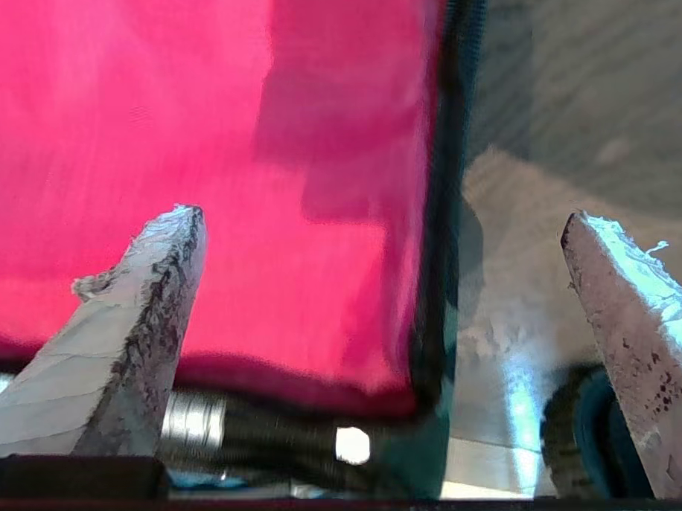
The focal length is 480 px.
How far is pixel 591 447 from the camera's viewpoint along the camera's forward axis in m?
0.410

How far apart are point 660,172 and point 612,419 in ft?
0.992

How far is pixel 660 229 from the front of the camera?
239mm

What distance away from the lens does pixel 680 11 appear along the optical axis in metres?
0.152

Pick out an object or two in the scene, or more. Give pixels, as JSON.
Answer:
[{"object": "red lid", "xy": [164, 121]}]

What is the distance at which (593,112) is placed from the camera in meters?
0.188

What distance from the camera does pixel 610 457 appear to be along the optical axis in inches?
15.92

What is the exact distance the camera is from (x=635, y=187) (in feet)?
0.715

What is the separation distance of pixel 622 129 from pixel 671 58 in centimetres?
3.3

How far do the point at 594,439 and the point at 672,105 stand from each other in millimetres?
335

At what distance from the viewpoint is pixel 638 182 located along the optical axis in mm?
215

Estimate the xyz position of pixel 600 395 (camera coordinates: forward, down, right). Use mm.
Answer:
(426, 125, 232)

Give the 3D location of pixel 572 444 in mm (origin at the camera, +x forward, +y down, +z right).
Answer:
(419, 166, 203)

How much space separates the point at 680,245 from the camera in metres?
0.247
